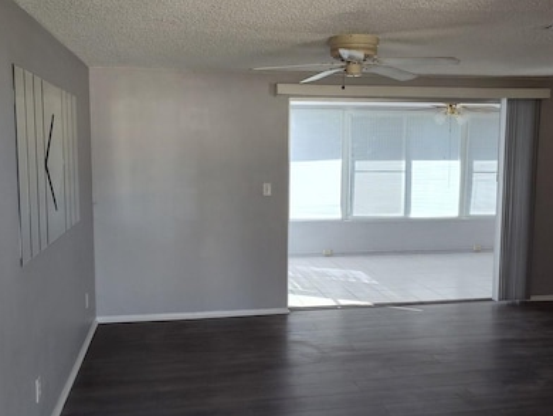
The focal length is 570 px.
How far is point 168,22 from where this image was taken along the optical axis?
116 inches

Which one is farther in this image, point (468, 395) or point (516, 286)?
point (516, 286)

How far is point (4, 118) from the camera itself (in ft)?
7.56

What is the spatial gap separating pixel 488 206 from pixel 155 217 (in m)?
5.88

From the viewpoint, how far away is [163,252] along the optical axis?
5.07m

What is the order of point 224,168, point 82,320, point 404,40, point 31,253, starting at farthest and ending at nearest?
point 224,168
point 82,320
point 404,40
point 31,253

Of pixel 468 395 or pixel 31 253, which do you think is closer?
pixel 31 253

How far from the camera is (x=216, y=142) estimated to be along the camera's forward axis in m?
5.03

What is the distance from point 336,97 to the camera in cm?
488

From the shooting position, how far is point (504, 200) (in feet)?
18.2

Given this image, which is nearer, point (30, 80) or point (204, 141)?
point (30, 80)

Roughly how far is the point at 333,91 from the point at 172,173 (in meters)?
1.57

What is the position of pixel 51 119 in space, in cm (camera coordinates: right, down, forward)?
(-125, -49, 323)

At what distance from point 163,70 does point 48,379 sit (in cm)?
276

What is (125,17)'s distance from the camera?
2.87 metres

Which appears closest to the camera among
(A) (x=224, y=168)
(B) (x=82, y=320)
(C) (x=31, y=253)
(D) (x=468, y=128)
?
(C) (x=31, y=253)

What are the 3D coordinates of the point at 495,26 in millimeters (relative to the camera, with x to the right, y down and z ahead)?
(1148, -950, 2954)

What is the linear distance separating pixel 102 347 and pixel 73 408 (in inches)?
42.6

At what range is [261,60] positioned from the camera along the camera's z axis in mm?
4269

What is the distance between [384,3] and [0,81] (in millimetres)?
1616

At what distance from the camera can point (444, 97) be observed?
5.34 m

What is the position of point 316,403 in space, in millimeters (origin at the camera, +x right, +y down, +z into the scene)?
(245, 1177, 3405)

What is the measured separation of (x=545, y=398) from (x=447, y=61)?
2.34 meters
